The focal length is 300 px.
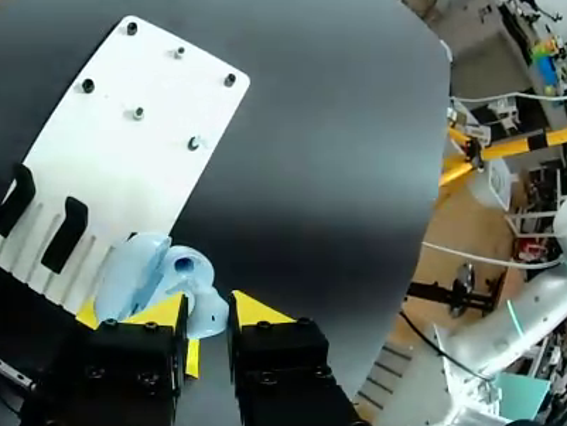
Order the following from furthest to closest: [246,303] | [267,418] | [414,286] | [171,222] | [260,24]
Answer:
[414,286], [260,24], [171,222], [246,303], [267,418]

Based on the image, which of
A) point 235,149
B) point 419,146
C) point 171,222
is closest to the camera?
point 171,222

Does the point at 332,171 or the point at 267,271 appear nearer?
the point at 267,271

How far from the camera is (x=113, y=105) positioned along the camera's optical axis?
23.8 centimetres

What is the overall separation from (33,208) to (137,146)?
11.9 centimetres

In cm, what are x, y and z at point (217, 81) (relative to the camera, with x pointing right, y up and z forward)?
(-6.5, 13.7, 28.4)

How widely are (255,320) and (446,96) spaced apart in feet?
1.85

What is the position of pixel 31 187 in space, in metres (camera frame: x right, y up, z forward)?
(-0.213, 0.018, 0.189)

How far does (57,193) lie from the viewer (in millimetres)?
213

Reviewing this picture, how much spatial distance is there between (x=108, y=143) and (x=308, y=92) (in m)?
0.23

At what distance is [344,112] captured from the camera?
1.179 feet

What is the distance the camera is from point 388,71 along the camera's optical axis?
0.41 m

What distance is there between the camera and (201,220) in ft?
0.91

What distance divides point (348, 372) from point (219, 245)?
24.9cm

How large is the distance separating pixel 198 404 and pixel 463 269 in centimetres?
189.4

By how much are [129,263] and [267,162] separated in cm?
22.0

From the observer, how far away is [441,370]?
0.44m

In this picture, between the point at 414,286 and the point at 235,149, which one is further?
the point at 414,286

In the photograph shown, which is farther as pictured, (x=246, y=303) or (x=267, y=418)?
(x=246, y=303)

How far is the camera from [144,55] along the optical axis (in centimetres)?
25.1

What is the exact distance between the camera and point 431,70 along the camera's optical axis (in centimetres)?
47.0

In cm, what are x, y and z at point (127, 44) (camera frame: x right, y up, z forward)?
(-15.4, 17.5, 24.3)

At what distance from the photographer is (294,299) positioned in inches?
12.55
